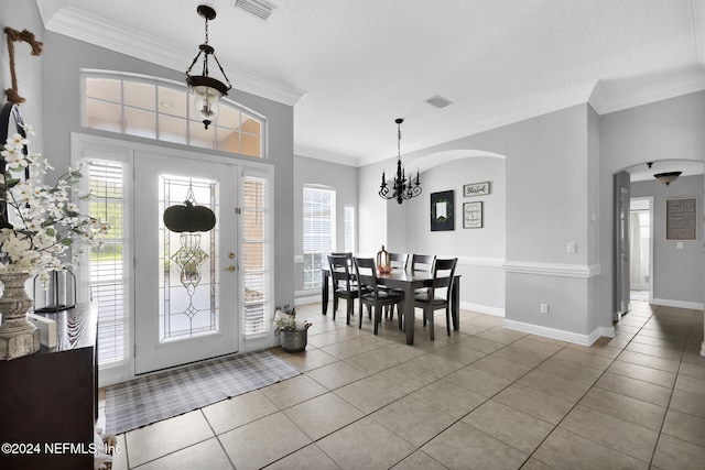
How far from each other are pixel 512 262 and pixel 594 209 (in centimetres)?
111

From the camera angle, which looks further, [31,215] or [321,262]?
[321,262]

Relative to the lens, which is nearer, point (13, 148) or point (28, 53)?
point (13, 148)

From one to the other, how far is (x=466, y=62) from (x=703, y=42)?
6.27 feet

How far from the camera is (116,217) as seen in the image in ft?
8.99

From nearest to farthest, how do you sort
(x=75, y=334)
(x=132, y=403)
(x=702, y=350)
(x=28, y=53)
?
(x=75, y=334), (x=28, y=53), (x=132, y=403), (x=702, y=350)

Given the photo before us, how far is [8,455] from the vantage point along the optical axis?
1.04m

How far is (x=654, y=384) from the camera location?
2.77m

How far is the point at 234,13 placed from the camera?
2.46m

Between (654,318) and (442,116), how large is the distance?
455 centimetres

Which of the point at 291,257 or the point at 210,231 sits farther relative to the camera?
the point at 291,257

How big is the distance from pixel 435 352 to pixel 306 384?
150 cm

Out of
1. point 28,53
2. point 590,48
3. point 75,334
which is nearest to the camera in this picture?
point 75,334

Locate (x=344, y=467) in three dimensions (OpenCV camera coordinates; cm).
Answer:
(-5, 129, 180)

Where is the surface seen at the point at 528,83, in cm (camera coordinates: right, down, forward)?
(195, -169, 360)

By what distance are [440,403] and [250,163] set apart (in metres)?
2.89

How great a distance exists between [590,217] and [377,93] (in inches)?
114

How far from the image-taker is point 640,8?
7.89ft

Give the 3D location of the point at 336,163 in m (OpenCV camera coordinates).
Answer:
(-0.32, -1.45, 6.56)

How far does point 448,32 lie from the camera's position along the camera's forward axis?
2.68m

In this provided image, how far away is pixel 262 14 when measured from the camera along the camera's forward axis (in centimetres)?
247

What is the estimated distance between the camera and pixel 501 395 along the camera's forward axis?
8.47 ft

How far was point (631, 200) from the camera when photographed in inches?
274
